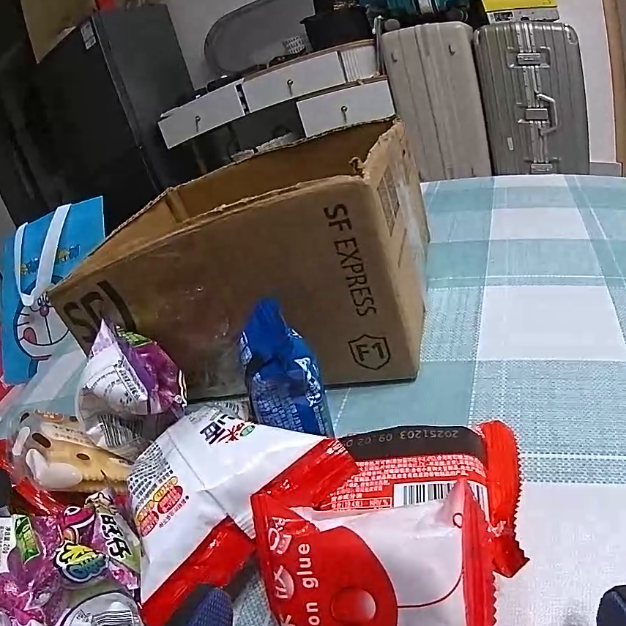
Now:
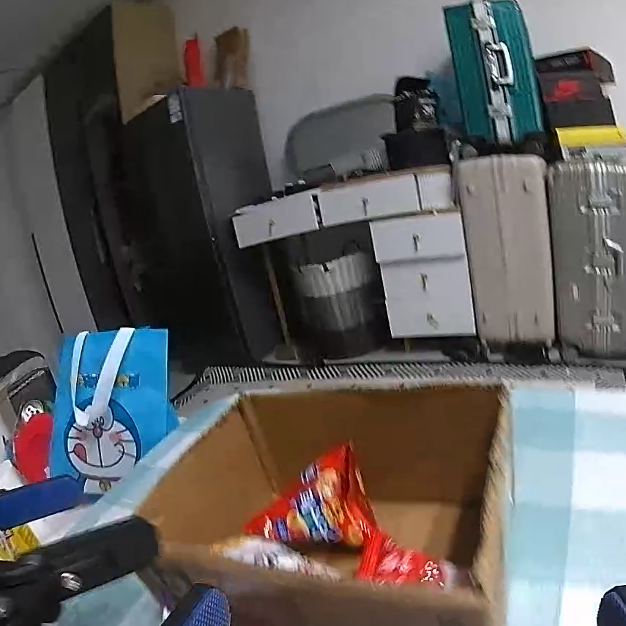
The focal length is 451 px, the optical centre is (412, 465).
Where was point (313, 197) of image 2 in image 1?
[236, 87]
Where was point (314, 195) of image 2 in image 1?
[238, 85]
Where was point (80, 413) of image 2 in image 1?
[26, 297]
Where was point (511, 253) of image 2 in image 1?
[441, 113]
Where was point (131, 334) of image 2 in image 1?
[68, 209]
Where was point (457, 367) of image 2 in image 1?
hidden
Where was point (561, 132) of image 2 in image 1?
[486, 0]
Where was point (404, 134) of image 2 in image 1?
[324, 15]
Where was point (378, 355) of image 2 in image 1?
hidden
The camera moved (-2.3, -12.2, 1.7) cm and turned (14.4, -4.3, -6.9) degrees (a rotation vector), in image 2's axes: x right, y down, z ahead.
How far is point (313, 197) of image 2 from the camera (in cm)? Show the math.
Same point in image 1: (236, 87)
Lens distortion: too large to triangulate
Depth by eye ≈ 166.6 cm
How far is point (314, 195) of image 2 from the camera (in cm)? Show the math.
Same point in image 1: (238, 85)
Lens distortion: too large to triangulate
Depth by eye ≈ 165.8 cm
